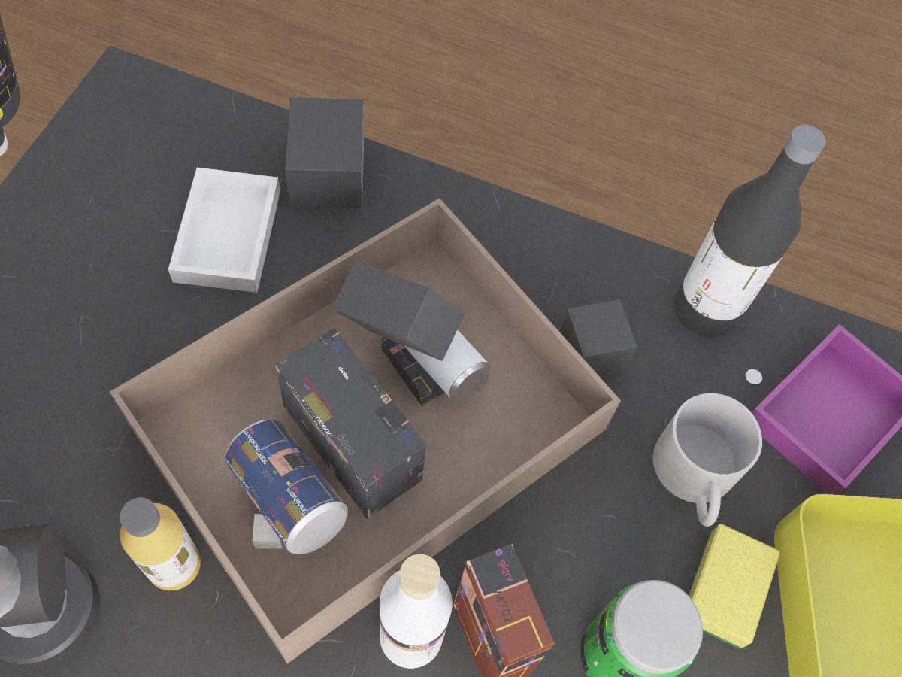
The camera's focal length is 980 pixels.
dist the jar at (643,633) to the box at (351,422) (cm): 32.1
the tray at (833,411) vs the jar at (643,633) farther: tray
the bottle at (414,612) z distance from camera (cm): 76.4
the box at (351,422) depth (from camera) (cm): 91.5
pixel (274,317) depth (cm): 102.6
pixel (566,171) distance to camera (cm): 229.2
depth reading for pixel (495,272) (cm): 104.2
measured depth of pixel (249,356) (cm): 104.8
